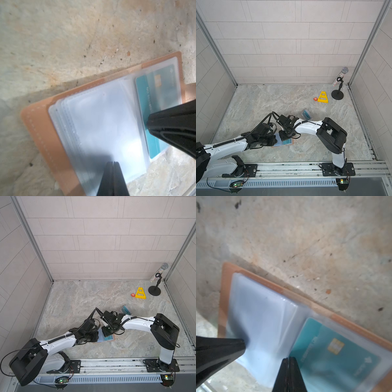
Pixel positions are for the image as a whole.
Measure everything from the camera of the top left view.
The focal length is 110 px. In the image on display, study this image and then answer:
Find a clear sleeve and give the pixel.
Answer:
(176, 67)

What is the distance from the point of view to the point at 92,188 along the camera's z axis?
3.78 inches

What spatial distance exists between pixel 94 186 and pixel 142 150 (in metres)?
0.060

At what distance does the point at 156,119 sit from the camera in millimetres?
101

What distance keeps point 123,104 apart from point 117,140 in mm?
33

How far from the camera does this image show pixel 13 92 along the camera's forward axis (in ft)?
0.241

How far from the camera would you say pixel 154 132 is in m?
0.108

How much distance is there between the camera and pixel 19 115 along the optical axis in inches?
2.96

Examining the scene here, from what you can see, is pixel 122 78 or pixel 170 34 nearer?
pixel 122 78

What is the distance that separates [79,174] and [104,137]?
35mm

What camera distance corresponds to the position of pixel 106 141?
0.098 meters

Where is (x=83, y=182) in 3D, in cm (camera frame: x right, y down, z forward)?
(-1.2, 6.9, 9.3)

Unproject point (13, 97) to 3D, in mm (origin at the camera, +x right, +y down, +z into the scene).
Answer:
(-50, 0, 74)

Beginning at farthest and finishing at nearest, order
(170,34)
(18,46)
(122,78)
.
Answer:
1. (170,34)
2. (122,78)
3. (18,46)

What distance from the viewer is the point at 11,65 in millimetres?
73

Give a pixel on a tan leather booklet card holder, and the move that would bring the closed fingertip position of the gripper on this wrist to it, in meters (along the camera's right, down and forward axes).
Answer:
(36, 129), offset (-0.052, -0.036, -0.012)

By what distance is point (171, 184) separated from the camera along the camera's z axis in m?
0.142

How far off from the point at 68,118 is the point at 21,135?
29 millimetres
